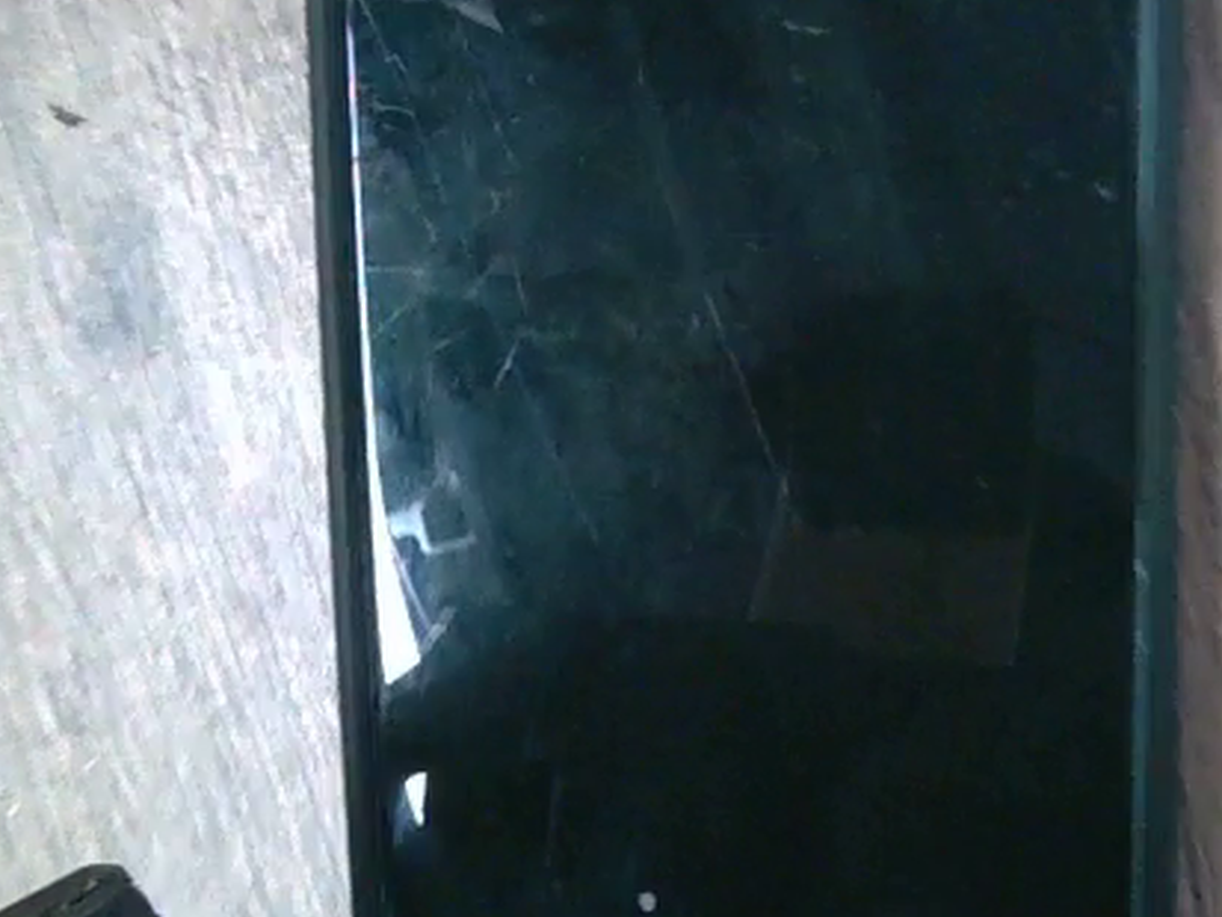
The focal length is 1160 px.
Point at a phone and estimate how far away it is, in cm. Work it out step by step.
Pixel: (747, 131)
Edge pixels: (335, 517), (1170, 517)
Span in pixels = 1170 - 335 = 835 px
Actual span ≈ 7.9 cm
Distance = focal length × actual span / span in pixels = 1160 × 7.9 / 835 = 11.0 cm
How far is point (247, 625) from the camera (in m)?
0.12
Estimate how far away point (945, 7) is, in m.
0.10
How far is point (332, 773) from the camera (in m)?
0.12
